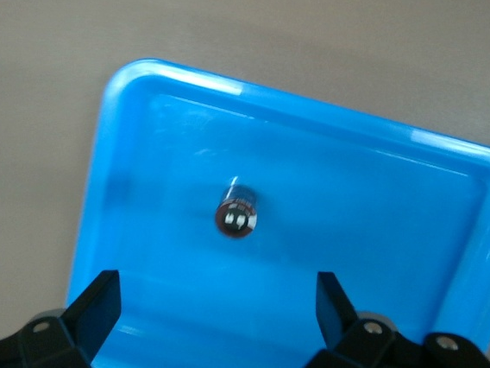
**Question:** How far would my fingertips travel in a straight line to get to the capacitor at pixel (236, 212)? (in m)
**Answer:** 0.083 meters

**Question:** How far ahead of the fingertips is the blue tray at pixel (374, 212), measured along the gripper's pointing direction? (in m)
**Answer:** 0.118 meters

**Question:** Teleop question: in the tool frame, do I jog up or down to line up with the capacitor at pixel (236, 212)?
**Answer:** up

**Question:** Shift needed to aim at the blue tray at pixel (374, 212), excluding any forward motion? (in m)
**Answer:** right by 0.124 meters / up by 0.011 meters

